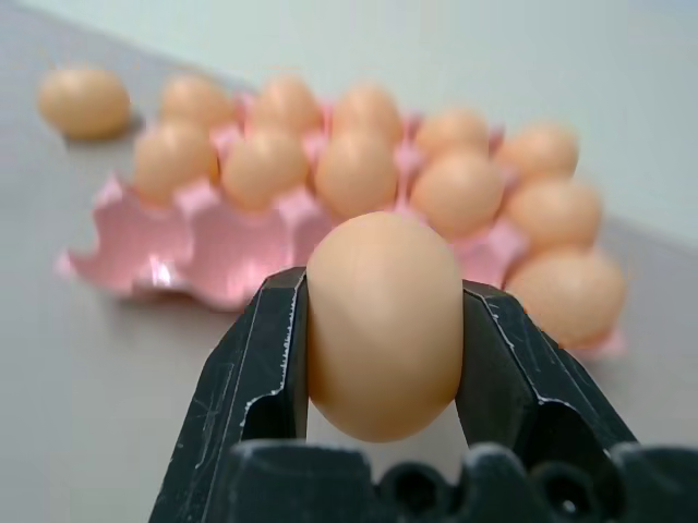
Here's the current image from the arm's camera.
Q: Where in the image can you see an egg? Write "skip" for anything that's not in the picture.
A: 381,326
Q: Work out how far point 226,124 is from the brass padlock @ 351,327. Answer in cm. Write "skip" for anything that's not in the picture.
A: skip
Q: In this picture, how far from the camera is point 510,257 in cm?
A: 18.3 cm.
Q: Depth to point 456,354, please. Answer in cm.
A: 8.2 cm.
